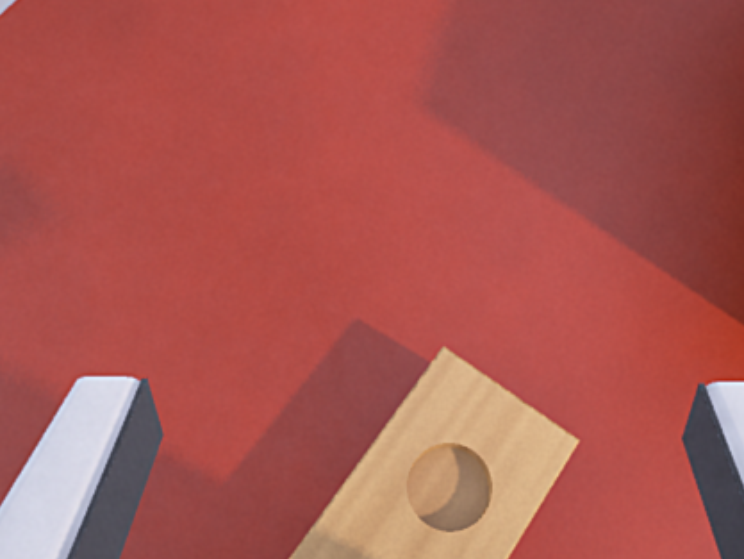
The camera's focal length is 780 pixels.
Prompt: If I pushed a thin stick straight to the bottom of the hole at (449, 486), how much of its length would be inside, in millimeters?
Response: Roughly 5 mm.

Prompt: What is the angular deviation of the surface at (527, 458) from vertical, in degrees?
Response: Roughly 90°.

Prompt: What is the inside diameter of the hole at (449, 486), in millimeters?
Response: Roughly 17 mm.

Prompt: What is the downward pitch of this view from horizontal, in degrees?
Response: Roughly 68°.

